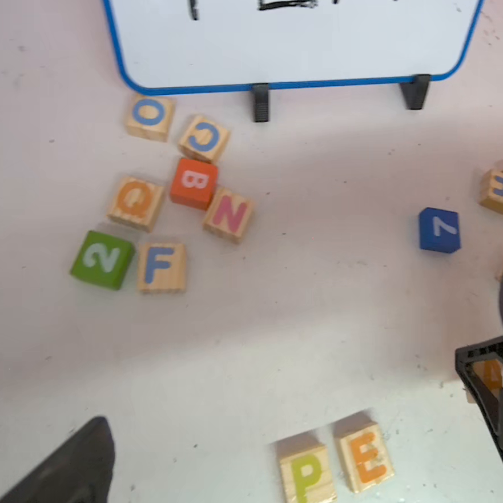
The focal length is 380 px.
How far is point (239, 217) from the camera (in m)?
0.28
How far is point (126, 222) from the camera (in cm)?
27.2
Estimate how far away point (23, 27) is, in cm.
32.1
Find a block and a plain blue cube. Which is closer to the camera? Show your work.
Block: pixel (107, 253), depth ~ 25.4 cm
Plain blue cube: pixel (438, 222), depth ~ 31.4 cm
Depths: 25.4 < 31.4
Answer: block
